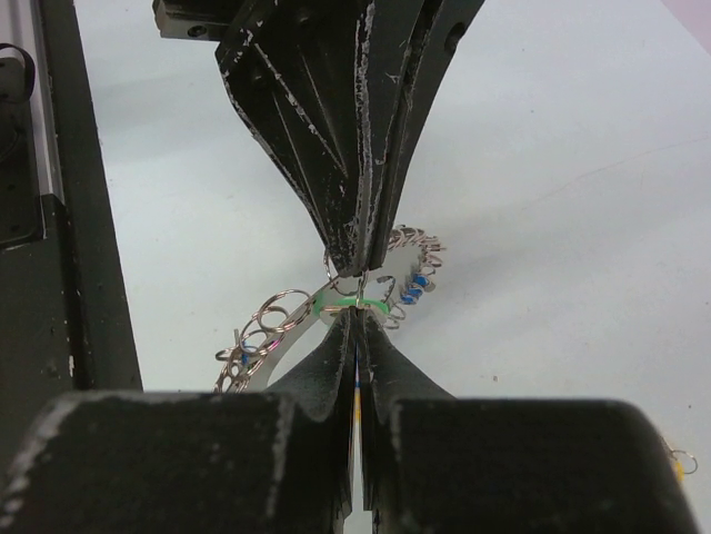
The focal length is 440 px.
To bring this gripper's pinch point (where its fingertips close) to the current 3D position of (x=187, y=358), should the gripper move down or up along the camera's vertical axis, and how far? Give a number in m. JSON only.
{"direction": "down", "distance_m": 0.049}

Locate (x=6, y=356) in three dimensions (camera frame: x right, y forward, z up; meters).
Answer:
(-0.251, 0.303, -0.061)

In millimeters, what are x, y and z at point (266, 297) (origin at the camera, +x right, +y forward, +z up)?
(-75, 346, -22)

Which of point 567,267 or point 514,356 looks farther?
point 567,267

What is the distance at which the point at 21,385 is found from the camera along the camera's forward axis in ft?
0.97

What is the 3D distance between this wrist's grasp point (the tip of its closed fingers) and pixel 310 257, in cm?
22.1

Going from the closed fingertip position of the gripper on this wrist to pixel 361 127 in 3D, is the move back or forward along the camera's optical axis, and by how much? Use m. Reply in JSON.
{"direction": "back", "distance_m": 0.024}

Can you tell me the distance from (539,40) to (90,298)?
54.7cm

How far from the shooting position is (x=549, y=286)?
37.6 centimetres

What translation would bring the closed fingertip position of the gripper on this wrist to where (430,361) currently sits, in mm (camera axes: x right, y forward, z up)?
(55, 188, -54)

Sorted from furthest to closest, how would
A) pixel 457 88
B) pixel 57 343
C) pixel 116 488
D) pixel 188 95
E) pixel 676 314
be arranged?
pixel 457 88 > pixel 188 95 > pixel 676 314 > pixel 57 343 > pixel 116 488

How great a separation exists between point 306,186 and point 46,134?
36.2 centimetres

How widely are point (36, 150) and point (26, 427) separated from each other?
235 millimetres

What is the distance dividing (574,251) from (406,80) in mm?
322

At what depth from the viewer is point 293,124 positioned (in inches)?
5.83

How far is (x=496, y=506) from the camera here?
3.0cm

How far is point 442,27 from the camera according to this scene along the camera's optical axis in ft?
0.41

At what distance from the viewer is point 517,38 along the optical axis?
0.51 metres

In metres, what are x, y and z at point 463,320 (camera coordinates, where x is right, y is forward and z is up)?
(0.084, 0.354, -0.042)

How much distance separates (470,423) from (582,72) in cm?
57.8

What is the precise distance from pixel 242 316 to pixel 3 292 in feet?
0.58

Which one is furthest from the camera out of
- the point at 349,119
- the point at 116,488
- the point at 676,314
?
the point at 676,314

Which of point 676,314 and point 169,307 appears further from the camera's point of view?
point 676,314

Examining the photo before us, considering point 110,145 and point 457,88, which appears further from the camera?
point 457,88

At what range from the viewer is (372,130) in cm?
12.8

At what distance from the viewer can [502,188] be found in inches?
16.36

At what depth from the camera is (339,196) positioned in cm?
14.5
